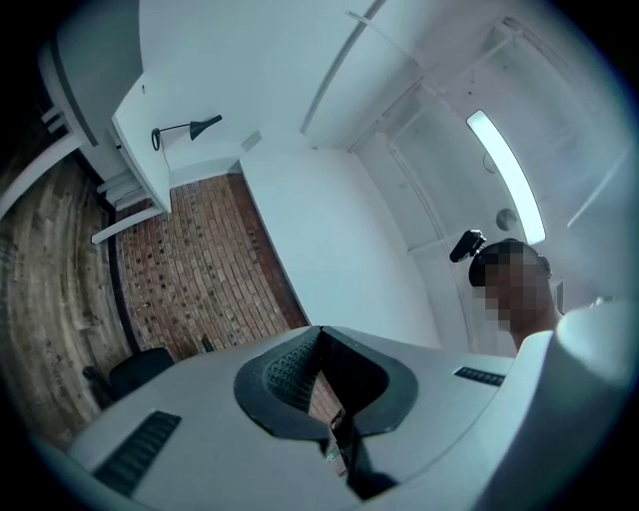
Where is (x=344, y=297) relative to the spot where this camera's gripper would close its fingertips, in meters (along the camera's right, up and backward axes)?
(0.215, -0.323, -1.127)

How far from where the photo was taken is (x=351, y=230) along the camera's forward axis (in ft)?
4.770

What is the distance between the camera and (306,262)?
117.1 centimetres

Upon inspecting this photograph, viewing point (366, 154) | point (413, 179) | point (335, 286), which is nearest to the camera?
point (335, 286)

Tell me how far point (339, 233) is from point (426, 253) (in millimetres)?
1174

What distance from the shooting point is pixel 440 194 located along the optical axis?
135.1 cm

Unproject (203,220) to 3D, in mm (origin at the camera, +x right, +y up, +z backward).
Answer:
(-916, 267, -1010)

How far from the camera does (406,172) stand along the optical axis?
1482 mm

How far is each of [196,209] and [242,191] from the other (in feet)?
1.398

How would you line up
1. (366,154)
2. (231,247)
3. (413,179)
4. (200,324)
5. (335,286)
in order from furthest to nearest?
1. (366,154)
2. (413,179)
3. (335,286)
4. (231,247)
5. (200,324)

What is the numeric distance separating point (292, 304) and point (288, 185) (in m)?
1.039

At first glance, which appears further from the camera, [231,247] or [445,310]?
[445,310]

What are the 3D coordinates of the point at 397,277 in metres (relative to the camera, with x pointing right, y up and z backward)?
(0.895, -0.275, -1.578)

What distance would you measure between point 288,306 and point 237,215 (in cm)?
86.0

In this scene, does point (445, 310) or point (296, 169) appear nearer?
point (296, 169)

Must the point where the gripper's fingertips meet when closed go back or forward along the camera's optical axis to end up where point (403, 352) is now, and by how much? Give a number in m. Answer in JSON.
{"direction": "back", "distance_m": 0.049}

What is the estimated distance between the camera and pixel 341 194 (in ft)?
5.036

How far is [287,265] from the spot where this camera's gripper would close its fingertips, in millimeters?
1021

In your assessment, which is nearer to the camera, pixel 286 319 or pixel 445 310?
pixel 286 319

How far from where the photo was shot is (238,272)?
1.035 m

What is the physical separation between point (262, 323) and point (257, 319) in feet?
0.155

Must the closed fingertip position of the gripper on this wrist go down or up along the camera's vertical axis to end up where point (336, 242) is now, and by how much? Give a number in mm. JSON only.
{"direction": "up", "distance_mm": 159}

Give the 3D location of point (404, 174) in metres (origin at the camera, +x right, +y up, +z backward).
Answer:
(1.008, 0.934, -1.503)

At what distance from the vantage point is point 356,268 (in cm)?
136.1

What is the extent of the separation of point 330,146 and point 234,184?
1233mm

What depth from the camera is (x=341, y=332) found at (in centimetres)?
9.1

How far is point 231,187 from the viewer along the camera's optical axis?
1182mm
